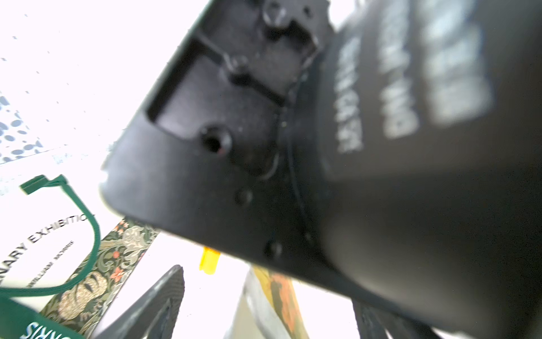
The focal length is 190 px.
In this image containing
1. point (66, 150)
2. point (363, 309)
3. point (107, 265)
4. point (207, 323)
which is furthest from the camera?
point (66, 150)

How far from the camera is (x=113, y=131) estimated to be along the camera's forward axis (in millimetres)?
467

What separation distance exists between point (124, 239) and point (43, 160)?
243mm

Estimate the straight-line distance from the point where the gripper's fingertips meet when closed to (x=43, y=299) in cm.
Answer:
44.7

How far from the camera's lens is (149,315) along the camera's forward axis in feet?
0.222

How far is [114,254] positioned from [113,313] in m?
0.107

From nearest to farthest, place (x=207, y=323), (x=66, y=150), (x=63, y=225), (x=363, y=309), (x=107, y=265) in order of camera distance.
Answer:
(x=363, y=309), (x=207, y=323), (x=63, y=225), (x=107, y=265), (x=66, y=150)

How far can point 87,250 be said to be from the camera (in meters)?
0.379

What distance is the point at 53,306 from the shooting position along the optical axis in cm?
31.9

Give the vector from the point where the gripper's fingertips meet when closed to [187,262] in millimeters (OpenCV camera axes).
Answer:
(-187, 164, 349)

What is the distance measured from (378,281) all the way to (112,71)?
1.882 feet

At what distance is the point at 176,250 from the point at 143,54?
443 millimetres

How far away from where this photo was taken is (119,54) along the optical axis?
0.418m

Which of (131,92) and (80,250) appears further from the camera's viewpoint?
(131,92)

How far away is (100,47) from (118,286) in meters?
0.480

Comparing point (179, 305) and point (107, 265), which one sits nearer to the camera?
point (179, 305)

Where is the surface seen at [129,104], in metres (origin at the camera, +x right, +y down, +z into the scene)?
(-0.332, -0.135, 0.459)

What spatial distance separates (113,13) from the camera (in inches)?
15.33

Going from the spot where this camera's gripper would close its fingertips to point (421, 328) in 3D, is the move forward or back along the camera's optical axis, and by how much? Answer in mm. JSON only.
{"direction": "back", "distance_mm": 36}

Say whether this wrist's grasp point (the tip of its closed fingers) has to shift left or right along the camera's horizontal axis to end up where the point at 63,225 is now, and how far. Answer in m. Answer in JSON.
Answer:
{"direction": "left", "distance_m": 0.381}

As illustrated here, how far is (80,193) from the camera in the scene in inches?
15.02

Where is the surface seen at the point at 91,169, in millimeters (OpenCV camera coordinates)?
(-374, 11, 403)

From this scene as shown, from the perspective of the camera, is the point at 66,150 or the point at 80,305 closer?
the point at 80,305

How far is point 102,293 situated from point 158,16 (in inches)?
22.27

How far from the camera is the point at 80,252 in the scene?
1.216ft

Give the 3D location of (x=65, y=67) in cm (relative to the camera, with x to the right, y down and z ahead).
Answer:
(-41.4, -18.6, 39.0)

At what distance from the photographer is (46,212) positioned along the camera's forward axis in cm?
33.6
